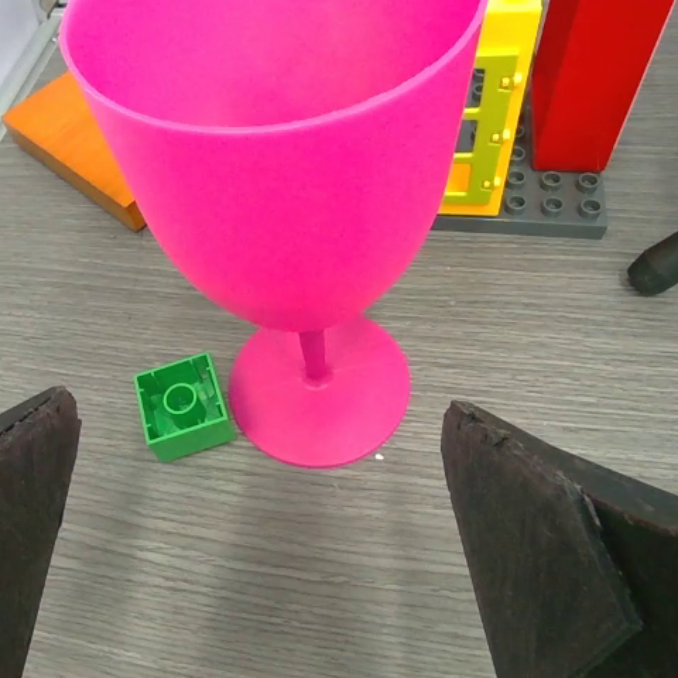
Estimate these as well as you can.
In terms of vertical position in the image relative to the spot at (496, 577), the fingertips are further up.
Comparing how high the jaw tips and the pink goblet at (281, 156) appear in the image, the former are lower.
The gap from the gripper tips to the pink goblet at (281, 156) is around 3 in.
